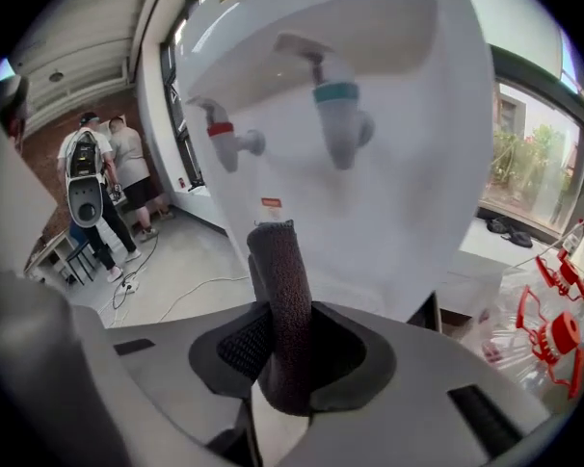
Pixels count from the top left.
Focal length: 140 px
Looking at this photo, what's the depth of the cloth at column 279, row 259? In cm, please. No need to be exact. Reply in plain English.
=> Looks like 9 centimeters.
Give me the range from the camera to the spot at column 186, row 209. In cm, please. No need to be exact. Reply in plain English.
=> Estimated at 176 centimeters.
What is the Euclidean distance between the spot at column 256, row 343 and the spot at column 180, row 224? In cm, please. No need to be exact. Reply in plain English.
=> My estimate is 214 centimeters.
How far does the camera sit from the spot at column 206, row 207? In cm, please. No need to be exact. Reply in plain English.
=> Somewhere near 123 centimeters.
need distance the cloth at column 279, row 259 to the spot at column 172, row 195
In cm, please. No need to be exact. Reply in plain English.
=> It's about 281 centimeters.
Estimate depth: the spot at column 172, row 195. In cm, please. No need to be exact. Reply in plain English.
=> I'd say 198 centimeters.
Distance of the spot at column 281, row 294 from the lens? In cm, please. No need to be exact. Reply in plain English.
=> The camera is 9 centimeters from the spot at column 281, row 294.
